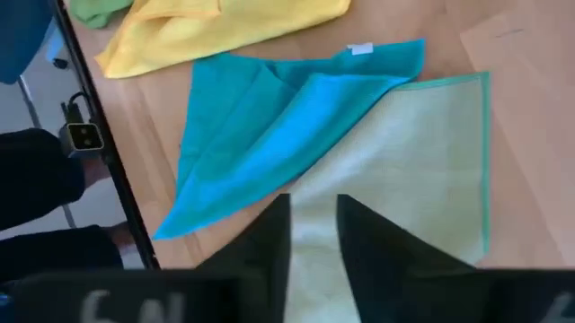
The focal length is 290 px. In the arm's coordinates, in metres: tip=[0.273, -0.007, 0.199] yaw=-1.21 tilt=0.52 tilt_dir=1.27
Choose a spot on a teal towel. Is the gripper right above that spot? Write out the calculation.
Teal towel: pixel (269, 135)
Where the gripper would land: (383, 170)
Offset right in the image ≈ -0.113 m
Offset up in the image ≈ 0.036 m
Image right, in the arm's axes = (cos(yaw), sin(yaw)) = (cos(-1.21), sin(-1.21)) = (0.353, -0.936)
Image up, in the arm's axes = (-sin(yaw), cos(yaw)) = (0.936, 0.353)
Move = offset right * image right + offset up * image up = -0.113 * (0.353, -0.936) + 0.036 * (0.936, 0.353) = (-0.006, 0.118) m
Goal = tip + move = (0.273, -0.007) + (-0.006, 0.118) = (0.267, 0.111) m
Distance to move = sqrt((-0.006)^2 + 0.118^2) = 0.118 m
Lined up (within 0.02 m)? 0.118 >= 0.02, so no
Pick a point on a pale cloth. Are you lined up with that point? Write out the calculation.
Pale cloth: pixel (405, 179)
Where the gripper would land: (383, 170)
Offset right in the image ≈ 0.021 m
Offset up in the image ≈ -0.009 m
Image right, in the arm's axes = (cos(yaw), sin(yaw)) = (cos(-1.21), sin(-1.21)) = (0.353, -0.936)
Image up, in the arm's axes = (-sin(yaw), cos(yaw)) = (0.936, 0.353)
Move = offset right * image right + offset up * image up = 0.021 * (0.353, -0.936) + (-0.009) * (0.936, 0.353) = (-0.001, -0.023) m
Goal = tip + move = (0.273, -0.007) + (-0.001, -0.023) = (0.272, -0.030) m
Distance to move = sqrt((-0.001)^2 + (-0.023)^2) = 0.023 m
Lined up (within 0.02 m)? 0.023 >= 0.02, so no
